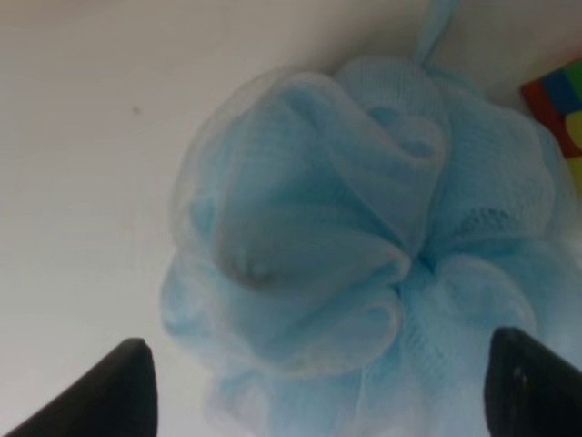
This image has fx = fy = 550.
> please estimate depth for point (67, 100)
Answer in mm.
204 mm
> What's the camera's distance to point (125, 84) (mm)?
204 mm
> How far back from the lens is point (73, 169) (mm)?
203 mm
